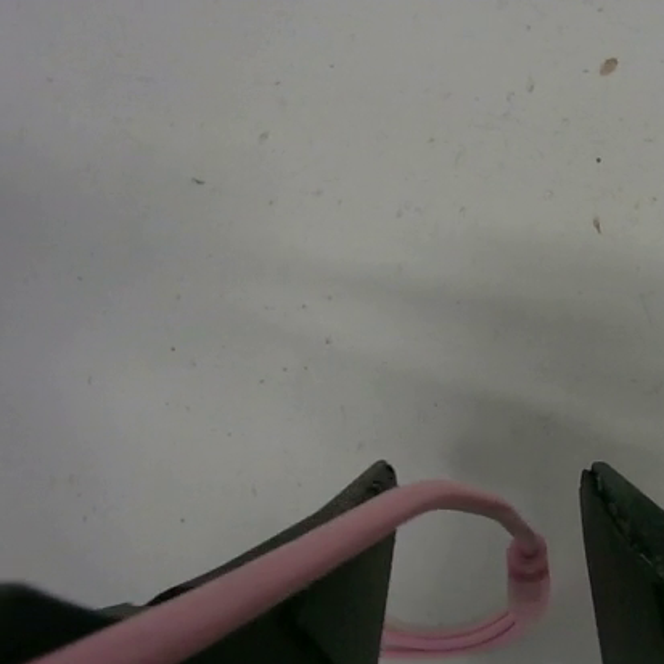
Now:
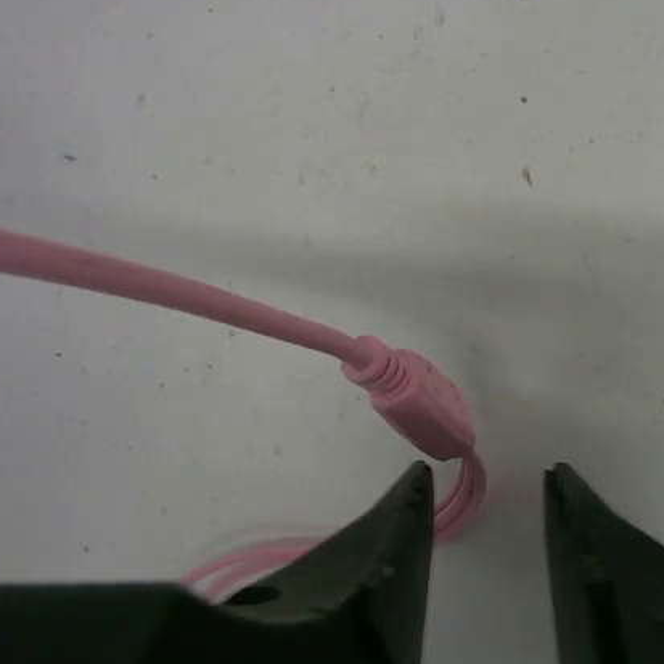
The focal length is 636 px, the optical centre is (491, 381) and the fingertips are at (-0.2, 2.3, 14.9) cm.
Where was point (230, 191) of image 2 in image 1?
[336, 219]
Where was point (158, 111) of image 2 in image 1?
[279, 147]
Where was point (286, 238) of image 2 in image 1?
[382, 263]
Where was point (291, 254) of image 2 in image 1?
[386, 278]
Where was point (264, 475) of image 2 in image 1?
[346, 466]
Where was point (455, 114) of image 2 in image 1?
[538, 168]
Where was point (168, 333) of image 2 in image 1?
[271, 337]
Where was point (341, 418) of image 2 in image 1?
[419, 422]
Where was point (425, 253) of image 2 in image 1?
[503, 285]
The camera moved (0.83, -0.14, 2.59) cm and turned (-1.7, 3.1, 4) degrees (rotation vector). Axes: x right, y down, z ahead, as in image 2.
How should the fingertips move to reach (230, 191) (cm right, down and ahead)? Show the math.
Match in image 1: (336, 219)
Lens distortion: small
Without the rotation = (336, 219) rotated by (1.7, -3.1, -4) degrees = (286, 209)
Parallax in x = 286 − 230 = 56 px
Pixels from centre = 286 − 491 = -205 px
Depth = (focal length × move right − pixels from centre × move ahead) / parallax = (636 × 0.83 − (-205) × 2.59) / 56 = (527.88 − (-530.95)) / 56 = 1058.83 / 56 = 18.9 cm
Right of the camera = (x − centre x) × depth / focal length = (230 − 491) × 18.9 / 636 = -7.8 cm
Down from the camera = (y − centre y) × depth / focal length = (191 − 381) × 18.9 / 636 = -5.6 cm
From the fingertips = (right, down, depth) − fingertips = (-7.8, -5.6, 18.9) − (-0.2, 2.3, 14.9) = (-7.6, -7.9, 4.0) cm
Between the fingers? no
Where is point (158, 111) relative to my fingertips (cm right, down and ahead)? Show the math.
Match in image 1: (279, 147)
Lens distortion: small
Without the rotation = (279, 147) rotated by (1.7, -3.1, -4) degrees = (220, 137)
Parallax in x = 220 − 158 = 62 px
Pixels from centre = 220 − 491 = -271 px
Depth = (focal length × move right − pixels from centre × move ahead) / parallax = (636 × 0.83 − (-271) × 2.59) / 62 = (527.88 − (-701.89)) / 62 = 1229.77 / 62 = 19.8 cm
Right of the camera ≈ -10.5 cm
Down from the camera ≈ -8.5 cm
From the fingertips = (right, down, depth) − fingertips = (-10.5, -8.5, 19.8) − (-0.2, 2.3, 14.9) = (-10.3, -10.8, 4.9) cm
Between the fingers? no
